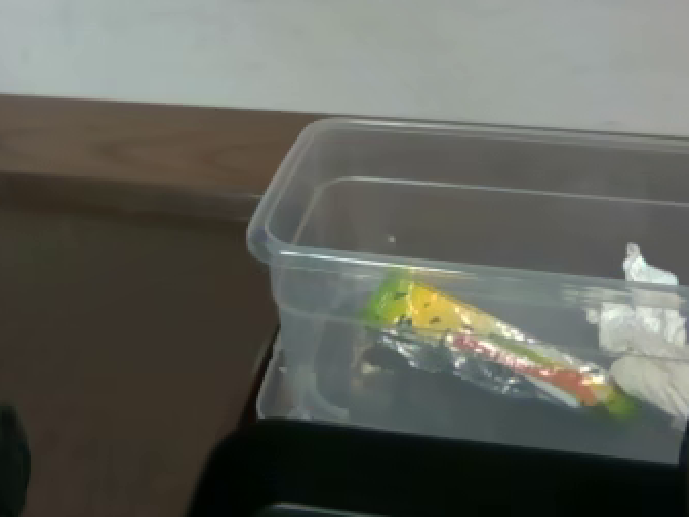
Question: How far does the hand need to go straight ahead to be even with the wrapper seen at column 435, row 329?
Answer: 6in

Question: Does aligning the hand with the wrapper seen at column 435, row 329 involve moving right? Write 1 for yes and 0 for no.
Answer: 1

